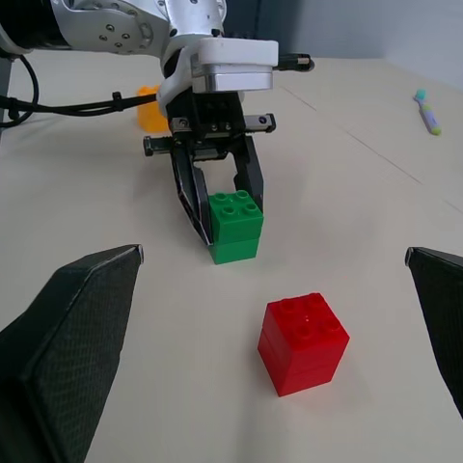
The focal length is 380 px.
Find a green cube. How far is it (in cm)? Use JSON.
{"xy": [235, 214], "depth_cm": 24.6}
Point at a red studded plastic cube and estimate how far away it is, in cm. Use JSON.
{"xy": [305, 340], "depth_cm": 17.6}
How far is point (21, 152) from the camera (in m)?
0.36
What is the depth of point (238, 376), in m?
0.20
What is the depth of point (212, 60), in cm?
20.1
